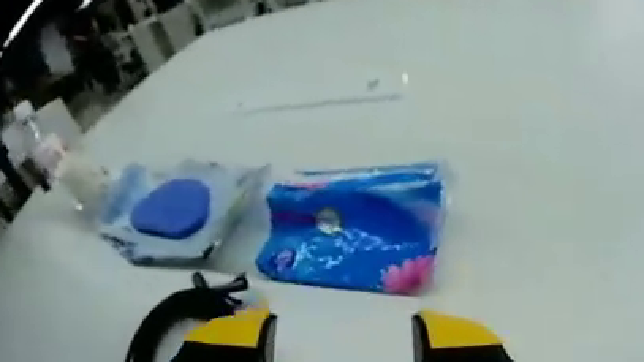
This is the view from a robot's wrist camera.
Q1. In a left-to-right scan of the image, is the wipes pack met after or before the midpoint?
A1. before

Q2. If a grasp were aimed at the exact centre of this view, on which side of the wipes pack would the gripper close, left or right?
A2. right

